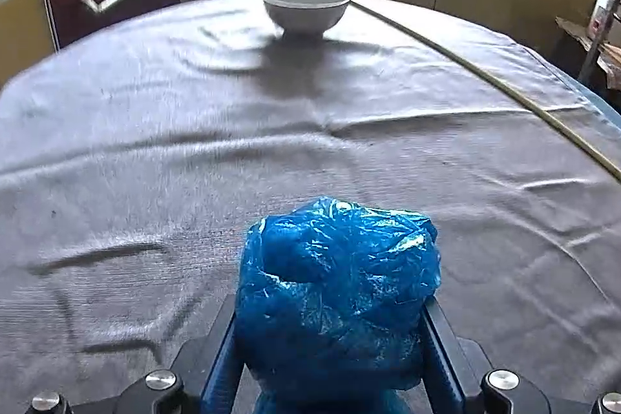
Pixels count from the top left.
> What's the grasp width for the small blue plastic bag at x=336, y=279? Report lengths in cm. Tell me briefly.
That'd be about 4.9 cm.
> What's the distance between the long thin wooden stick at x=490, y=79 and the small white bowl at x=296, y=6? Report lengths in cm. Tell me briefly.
Looks like 25.9 cm.
